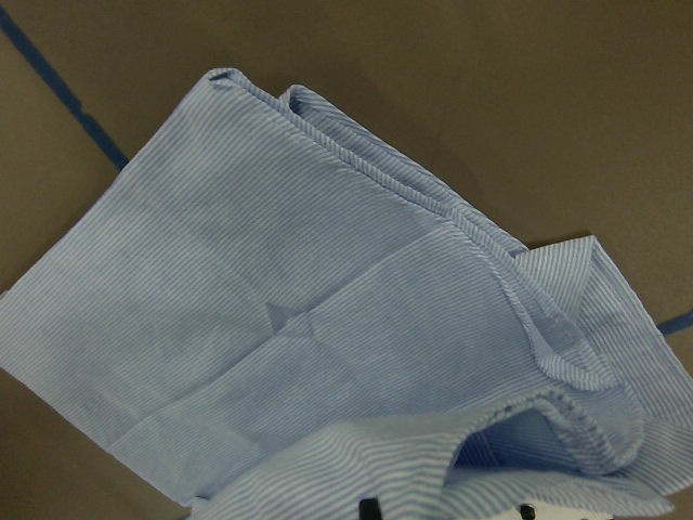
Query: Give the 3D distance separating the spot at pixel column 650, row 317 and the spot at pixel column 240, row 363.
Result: around 25.0 centimeters
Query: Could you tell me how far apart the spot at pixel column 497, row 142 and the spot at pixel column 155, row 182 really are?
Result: around 18.3 centimeters
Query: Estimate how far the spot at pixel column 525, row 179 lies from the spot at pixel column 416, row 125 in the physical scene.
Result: around 6.5 centimeters
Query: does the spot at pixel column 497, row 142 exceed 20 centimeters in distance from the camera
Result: yes
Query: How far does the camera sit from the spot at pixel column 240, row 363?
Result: around 32.5 centimeters
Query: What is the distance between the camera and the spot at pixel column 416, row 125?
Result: around 26.0 centimeters
